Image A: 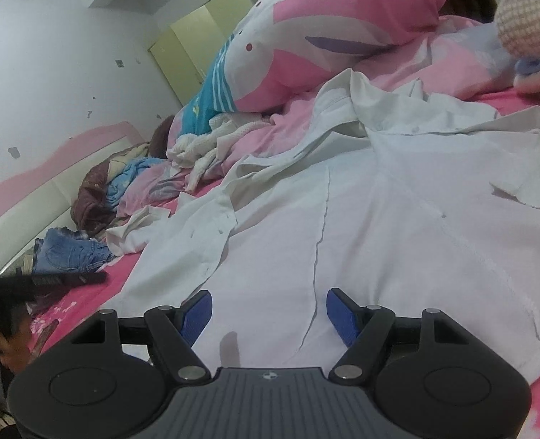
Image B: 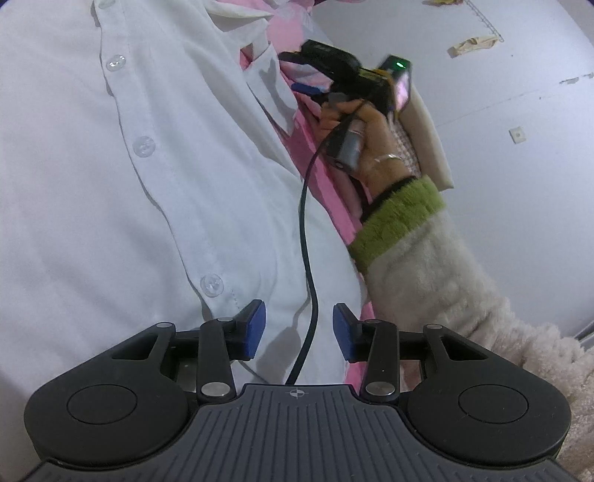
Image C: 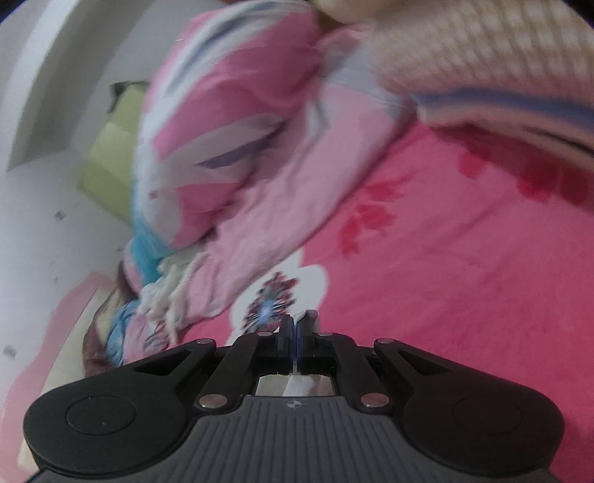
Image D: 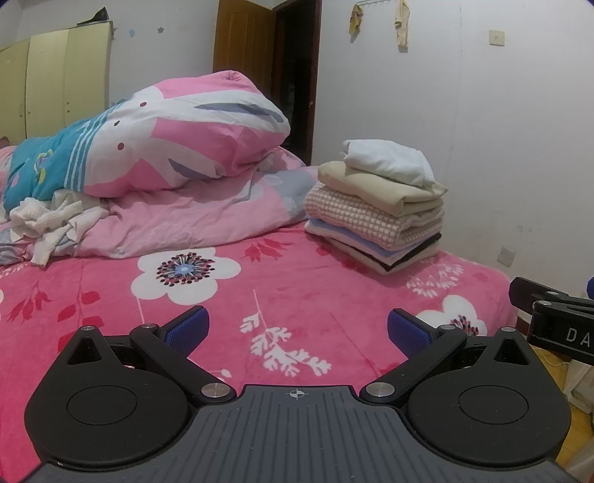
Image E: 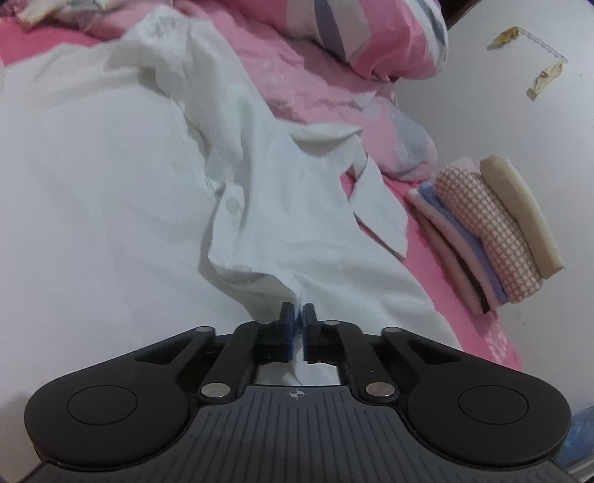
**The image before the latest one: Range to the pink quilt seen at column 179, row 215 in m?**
0.693 m

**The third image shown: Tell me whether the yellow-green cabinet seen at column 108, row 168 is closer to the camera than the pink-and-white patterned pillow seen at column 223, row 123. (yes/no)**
no

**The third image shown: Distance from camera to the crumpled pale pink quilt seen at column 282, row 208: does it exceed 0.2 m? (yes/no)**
yes

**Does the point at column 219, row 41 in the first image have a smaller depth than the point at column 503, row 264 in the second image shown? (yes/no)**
no

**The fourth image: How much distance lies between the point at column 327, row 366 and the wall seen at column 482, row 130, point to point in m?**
1.300 m

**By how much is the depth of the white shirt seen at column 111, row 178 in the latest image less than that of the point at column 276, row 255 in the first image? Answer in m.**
0.081 m

